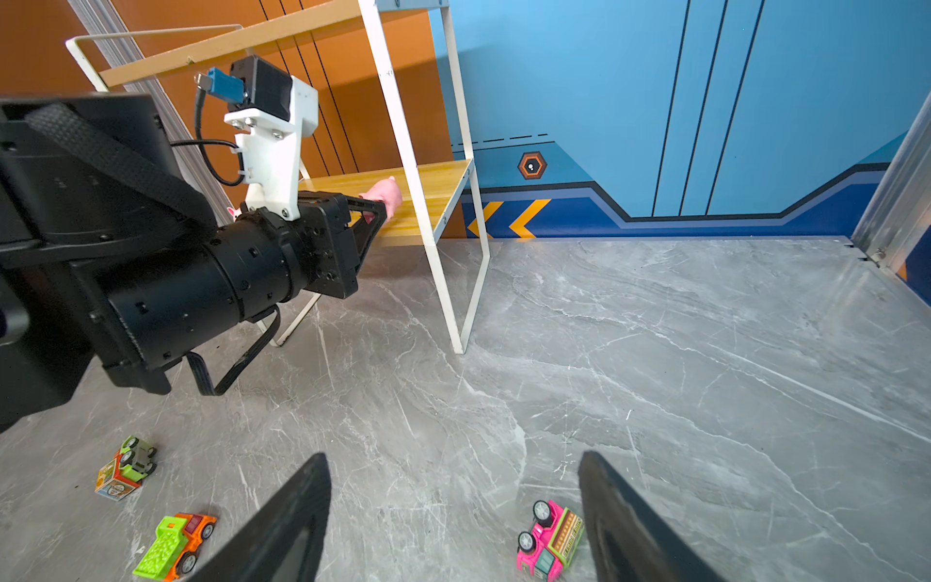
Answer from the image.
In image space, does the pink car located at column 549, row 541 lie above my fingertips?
No.

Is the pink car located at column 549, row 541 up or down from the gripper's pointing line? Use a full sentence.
To aim directly at the pink car located at column 549, row 541, the end effector must shift, in its own frame, down.

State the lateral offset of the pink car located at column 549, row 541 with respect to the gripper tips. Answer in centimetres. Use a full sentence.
Compared with the fingertips, the pink car located at column 549, row 541 sits off to the side by 6.9 cm right.

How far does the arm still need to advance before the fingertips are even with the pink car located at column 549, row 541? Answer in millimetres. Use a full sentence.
Along the gripper's pointing direction, the pink car located at column 549, row 541 lies ahead of the fingertips by 66 mm.

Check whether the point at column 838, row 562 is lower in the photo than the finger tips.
Yes.

